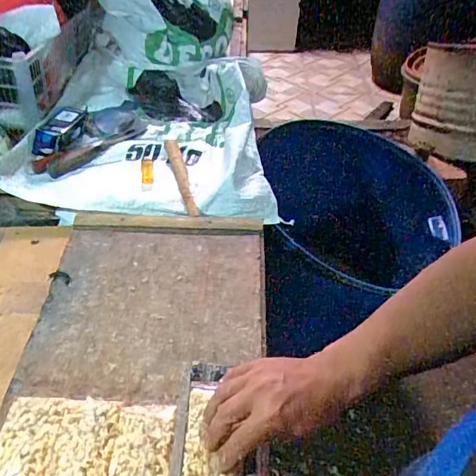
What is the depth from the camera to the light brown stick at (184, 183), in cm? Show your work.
Edge pixels: (170, 139), (193, 216)
Real size across the line of sight ≈ 15.3 cm
Size in the image = √((193 - 170)² + (216 - 139)²) = 80 px
Focal length ≈ 450 px
Distance = focal length · real size / size in the image = 450 · 15.3 / 80 = 86.1 cm
